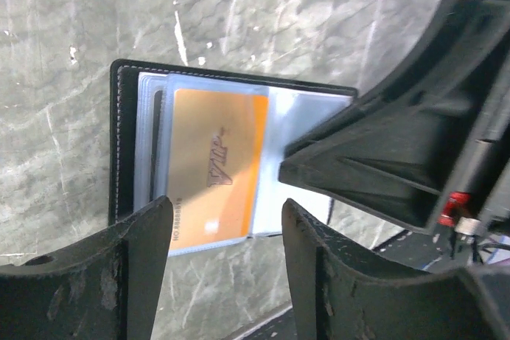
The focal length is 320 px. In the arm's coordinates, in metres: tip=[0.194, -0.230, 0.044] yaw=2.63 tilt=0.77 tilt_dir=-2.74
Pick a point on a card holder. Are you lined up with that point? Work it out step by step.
Card holder: at (155, 88)
Going straight down, the gripper lands at: (202, 183)
Gap right in the picture ~ -0.020 m
Gap up in the picture ~ 0.051 m
Picture right, in the arm's axes = (cos(yaw), sin(yaw)) = (cos(2.63), sin(2.63)) = (-0.872, 0.490)
Picture up, in the arm's axes = (-sin(yaw), cos(yaw)) = (-0.490, -0.872)
Move = gap right * picture right + gap up * picture up = -0.020 * (-0.872, 0.490) + 0.051 * (-0.490, -0.872) = (-0.008, -0.054) m
New position = tip + move = (0.194, -0.230) + (-0.008, -0.054) = (0.186, -0.284) m
Distance to move = sqrt((-0.008)**2 + (-0.054)**2) = 0.055 m
Lined up (within 0.02 m)? 0.055 >= 0.02, so no
